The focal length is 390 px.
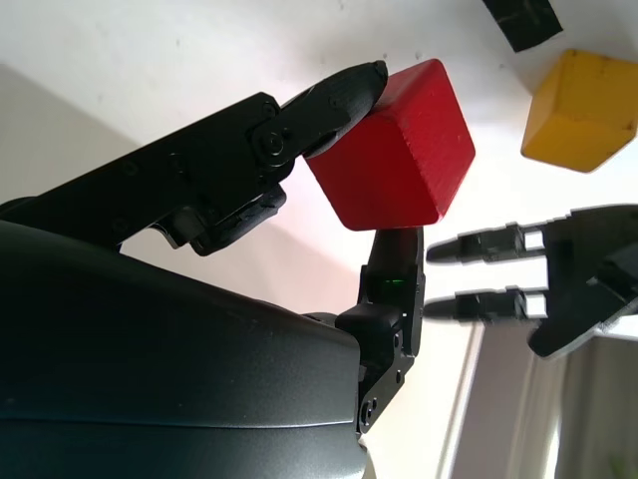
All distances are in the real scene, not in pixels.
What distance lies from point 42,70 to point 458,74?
0.527 m

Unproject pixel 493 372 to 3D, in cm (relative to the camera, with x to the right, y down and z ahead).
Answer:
(72.7, 57.7, 170.2)

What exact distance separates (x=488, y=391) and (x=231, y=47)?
1755 mm

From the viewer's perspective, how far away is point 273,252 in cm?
84.3

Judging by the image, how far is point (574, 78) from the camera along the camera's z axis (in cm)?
22.5

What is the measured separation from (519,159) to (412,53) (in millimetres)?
139

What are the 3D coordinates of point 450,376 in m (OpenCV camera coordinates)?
(0.379, 0.421, 1.209)

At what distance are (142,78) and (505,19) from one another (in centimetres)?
37.6

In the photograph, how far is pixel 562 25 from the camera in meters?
0.221

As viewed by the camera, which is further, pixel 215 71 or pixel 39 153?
pixel 39 153

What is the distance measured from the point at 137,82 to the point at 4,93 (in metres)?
0.271

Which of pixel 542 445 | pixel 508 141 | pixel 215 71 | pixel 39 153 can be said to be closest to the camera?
pixel 508 141

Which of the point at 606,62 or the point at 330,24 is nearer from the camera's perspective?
the point at 606,62

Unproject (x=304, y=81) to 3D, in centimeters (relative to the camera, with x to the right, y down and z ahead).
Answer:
(-2.0, -14.0, 34.5)

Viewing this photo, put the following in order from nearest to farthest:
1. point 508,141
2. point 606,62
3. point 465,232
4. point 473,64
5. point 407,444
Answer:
point 606,62 → point 473,64 → point 508,141 → point 465,232 → point 407,444

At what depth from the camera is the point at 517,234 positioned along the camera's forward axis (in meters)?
0.311

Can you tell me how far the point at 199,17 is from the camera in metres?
0.317

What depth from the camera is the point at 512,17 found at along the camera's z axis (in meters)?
0.227

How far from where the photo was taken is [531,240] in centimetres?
31.3

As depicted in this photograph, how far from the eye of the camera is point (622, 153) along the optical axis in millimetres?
293

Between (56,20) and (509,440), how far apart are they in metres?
1.912

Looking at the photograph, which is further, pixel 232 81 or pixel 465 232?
pixel 465 232

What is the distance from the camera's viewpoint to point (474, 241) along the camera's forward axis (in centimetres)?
33.2
